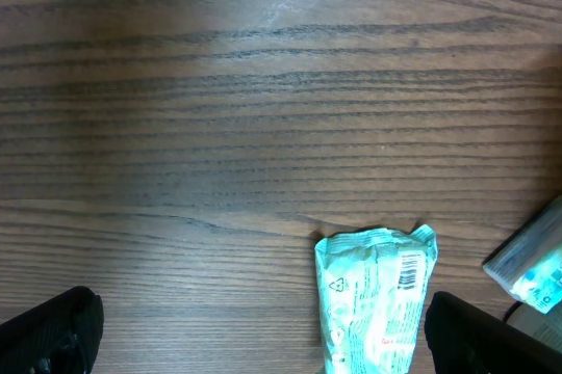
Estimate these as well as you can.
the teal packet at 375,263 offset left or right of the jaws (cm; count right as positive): +7
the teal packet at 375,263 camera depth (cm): 20
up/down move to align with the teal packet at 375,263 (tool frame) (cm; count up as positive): -6
